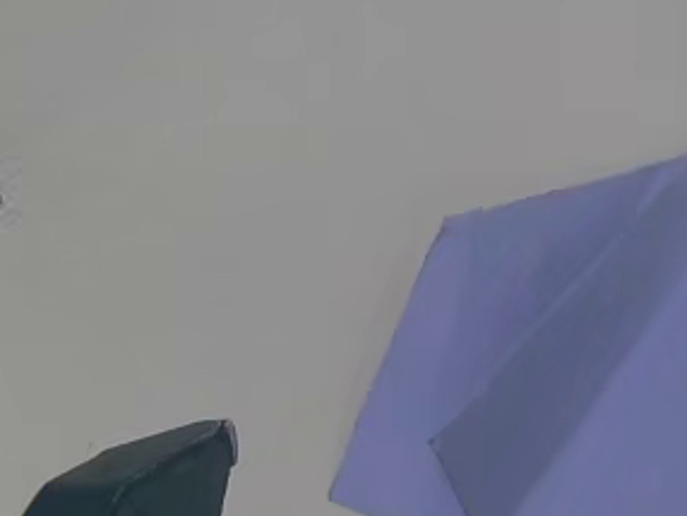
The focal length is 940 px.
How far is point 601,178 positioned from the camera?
0.250 metres

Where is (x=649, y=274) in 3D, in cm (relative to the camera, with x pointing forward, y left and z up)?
(22.8, -7.6, -0.4)

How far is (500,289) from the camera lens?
23.1 centimetres

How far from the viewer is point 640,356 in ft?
0.718

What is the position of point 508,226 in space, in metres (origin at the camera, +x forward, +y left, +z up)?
(0.241, -0.043, 0.008)

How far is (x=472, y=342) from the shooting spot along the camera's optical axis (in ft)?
0.735

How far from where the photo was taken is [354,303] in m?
0.240

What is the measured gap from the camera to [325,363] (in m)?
0.232

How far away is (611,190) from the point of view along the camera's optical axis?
0.244m

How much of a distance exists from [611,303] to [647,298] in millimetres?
11

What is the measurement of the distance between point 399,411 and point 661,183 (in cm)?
9.2

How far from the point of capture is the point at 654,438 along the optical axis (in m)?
0.206

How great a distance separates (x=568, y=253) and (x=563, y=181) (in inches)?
1.23

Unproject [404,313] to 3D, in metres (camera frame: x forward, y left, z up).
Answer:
(0.234, -0.016, -0.014)

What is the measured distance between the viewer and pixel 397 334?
0.230m
